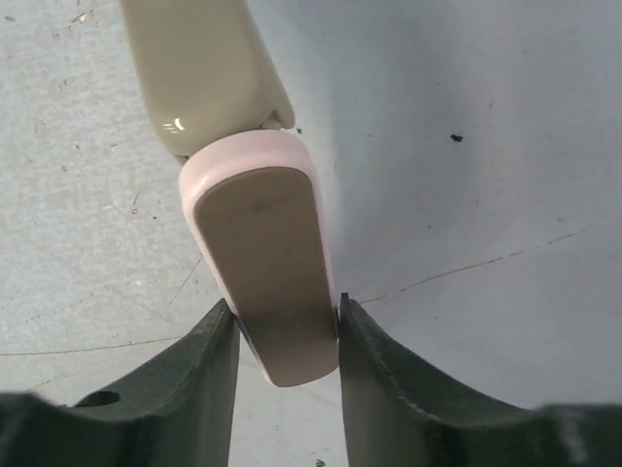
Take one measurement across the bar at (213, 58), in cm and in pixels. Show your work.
True size ≈ 2.7 cm
Edges: (139, 83), (263, 42)
Size in the image = √((263 - 139)² + (83 - 42)²) = 131 px
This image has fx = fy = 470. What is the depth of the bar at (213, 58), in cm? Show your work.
Depth = focal length × true size / size in the image = 470 × 2.7 / 131 = 9.7 cm
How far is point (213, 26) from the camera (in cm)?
9.4
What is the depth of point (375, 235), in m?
0.174
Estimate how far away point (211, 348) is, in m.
0.101
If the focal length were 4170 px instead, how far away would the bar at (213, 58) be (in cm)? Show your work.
Depth = focal length × true size / size in the image = 4170 × 2.7 / 131 = 85.9 cm
